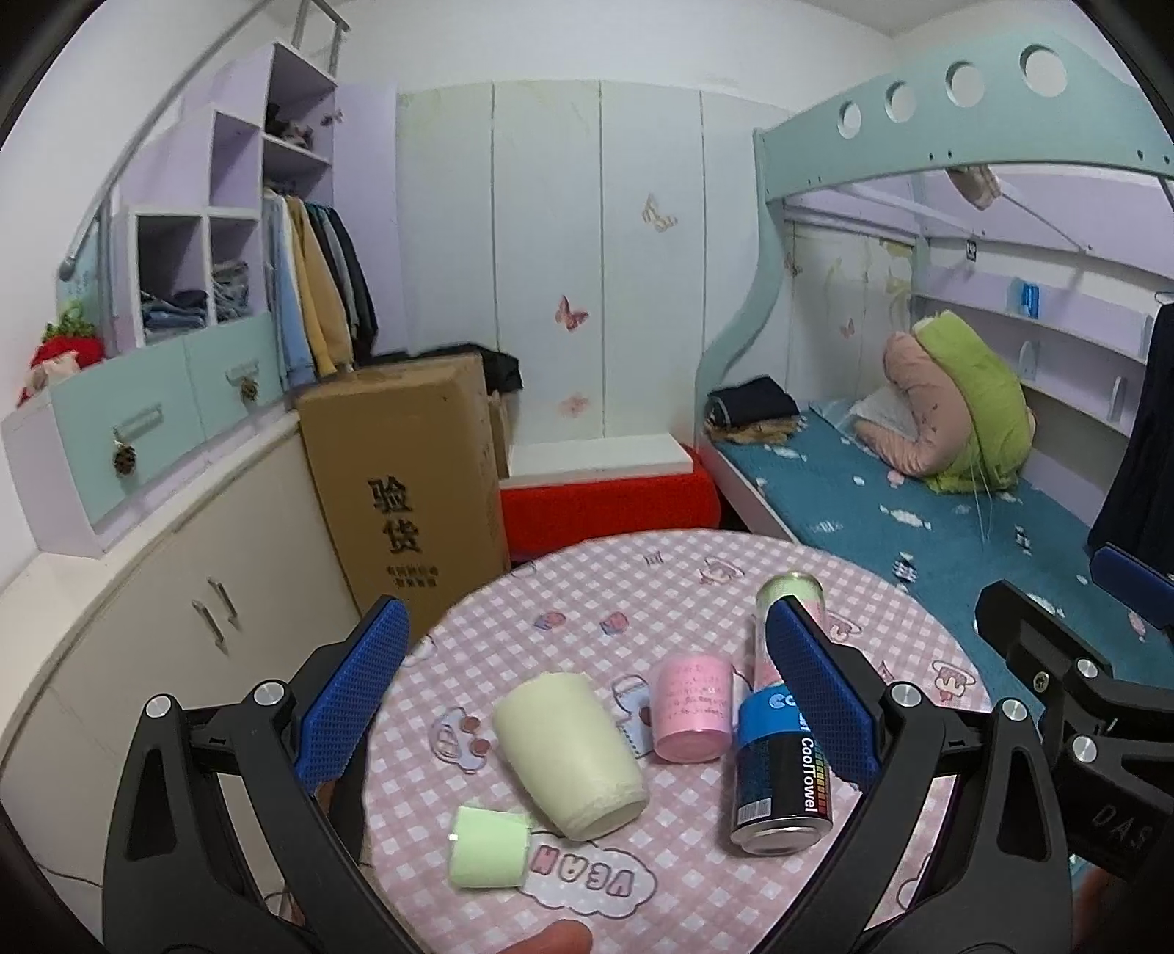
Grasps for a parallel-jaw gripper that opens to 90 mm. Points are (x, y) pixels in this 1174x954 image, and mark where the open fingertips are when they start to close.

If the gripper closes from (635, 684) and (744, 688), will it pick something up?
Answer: Yes

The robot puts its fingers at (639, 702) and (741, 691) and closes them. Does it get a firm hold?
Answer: Yes

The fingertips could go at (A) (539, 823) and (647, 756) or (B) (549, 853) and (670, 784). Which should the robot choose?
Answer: A

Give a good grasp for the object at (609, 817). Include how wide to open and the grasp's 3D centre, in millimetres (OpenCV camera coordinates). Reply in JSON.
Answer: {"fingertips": [[511, 784], [632, 730]], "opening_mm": 90, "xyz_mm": [-9, 187, 251]}

